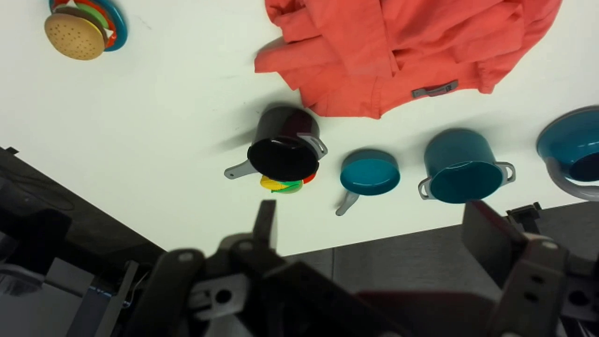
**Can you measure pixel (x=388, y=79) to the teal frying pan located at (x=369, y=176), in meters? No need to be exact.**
Roughly 0.24 m in a straight line.

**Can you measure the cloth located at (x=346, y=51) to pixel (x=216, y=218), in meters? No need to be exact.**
Roughly 0.59 m in a straight line.

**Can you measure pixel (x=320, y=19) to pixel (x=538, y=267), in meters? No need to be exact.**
Roughly 0.40 m in a straight line.

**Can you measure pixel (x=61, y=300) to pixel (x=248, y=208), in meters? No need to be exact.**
Roughly 2.70 m in a straight line.

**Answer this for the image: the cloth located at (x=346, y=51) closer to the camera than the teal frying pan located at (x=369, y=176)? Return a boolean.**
true

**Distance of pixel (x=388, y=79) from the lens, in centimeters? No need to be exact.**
The depth is 53 cm.

